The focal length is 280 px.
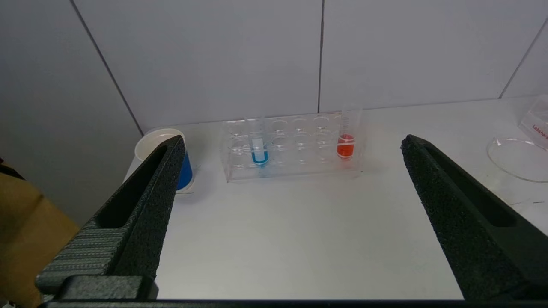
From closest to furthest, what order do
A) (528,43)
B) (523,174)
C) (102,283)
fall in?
(102,283), (523,174), (528,43)

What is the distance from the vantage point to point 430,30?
0.495 m

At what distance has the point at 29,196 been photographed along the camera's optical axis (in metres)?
1.602

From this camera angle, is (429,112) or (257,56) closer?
(257,56)

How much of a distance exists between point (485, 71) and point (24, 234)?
79.33 inches

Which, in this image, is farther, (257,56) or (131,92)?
(131,92)

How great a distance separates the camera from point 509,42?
51.4 centimetres

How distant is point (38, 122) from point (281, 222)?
61.8cm

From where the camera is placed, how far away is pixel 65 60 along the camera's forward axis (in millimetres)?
521

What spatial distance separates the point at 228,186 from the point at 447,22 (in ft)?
1.606

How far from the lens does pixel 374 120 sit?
60.6 cm

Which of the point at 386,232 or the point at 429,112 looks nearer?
the point at 386,232

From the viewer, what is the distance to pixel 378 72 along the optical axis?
1.817 ft

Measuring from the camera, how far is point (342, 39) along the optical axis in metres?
0.506

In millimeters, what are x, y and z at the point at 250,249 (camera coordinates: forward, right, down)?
(408, -31, 145)

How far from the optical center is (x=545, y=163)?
1.156 feet

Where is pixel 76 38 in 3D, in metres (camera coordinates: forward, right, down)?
(0.491, -0.349, -0.203)

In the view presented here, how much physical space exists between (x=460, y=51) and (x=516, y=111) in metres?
0.183

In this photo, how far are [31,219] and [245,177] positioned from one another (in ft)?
5.311

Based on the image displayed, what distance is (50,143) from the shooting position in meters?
0.683

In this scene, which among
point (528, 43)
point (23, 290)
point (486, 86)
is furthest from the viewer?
point (23, 290)

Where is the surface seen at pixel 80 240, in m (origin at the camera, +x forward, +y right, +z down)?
(0.068, -0.048, 0.022)

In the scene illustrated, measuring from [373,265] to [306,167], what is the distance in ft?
0.667
